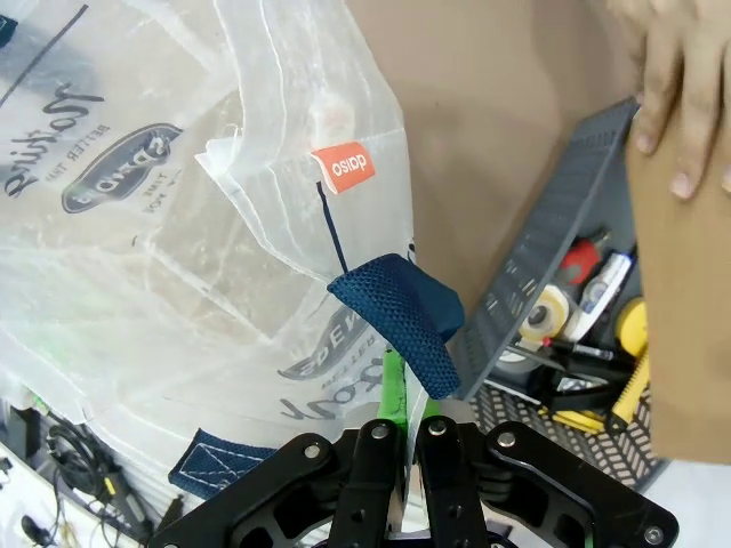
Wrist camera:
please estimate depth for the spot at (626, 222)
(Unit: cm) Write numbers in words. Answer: Thirty-six centimetres.
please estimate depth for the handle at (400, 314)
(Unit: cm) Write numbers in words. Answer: Twelve centimetres.
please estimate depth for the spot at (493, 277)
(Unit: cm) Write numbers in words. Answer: Thirty-eight centimetres.
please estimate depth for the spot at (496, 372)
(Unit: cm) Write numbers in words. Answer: Forty centimetres.
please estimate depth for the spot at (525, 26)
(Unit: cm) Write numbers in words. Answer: Thirty-two centimetres.
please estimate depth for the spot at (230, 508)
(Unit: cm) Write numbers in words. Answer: Eight centimetres.
